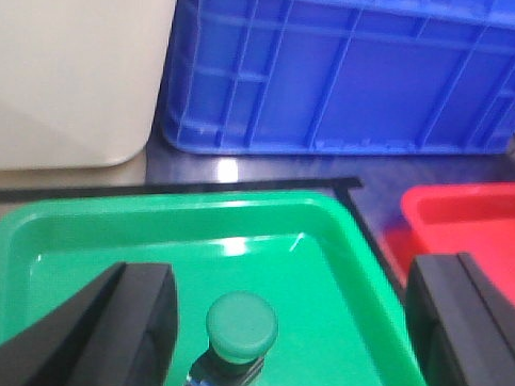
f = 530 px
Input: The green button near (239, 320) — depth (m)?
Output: 0.272 m
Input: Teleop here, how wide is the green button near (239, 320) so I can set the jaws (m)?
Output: 0.035 m
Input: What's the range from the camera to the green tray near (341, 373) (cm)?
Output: 35.0 cm
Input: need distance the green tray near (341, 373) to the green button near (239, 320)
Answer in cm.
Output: 11.5 cm
